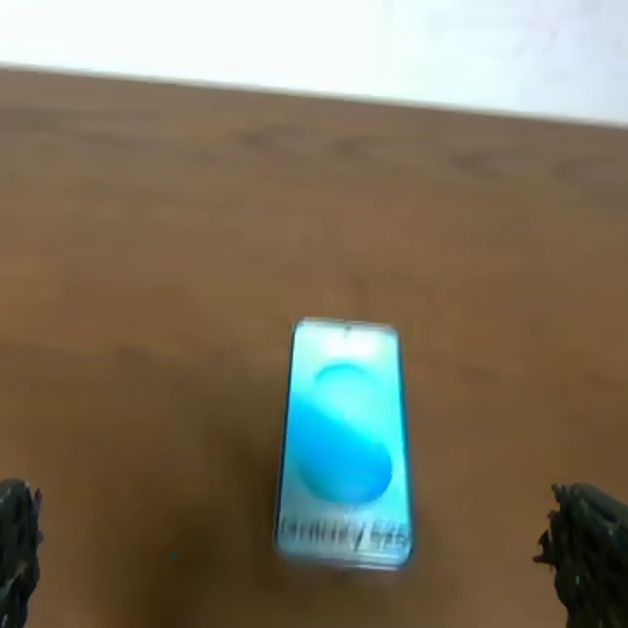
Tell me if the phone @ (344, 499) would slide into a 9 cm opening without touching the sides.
Yes
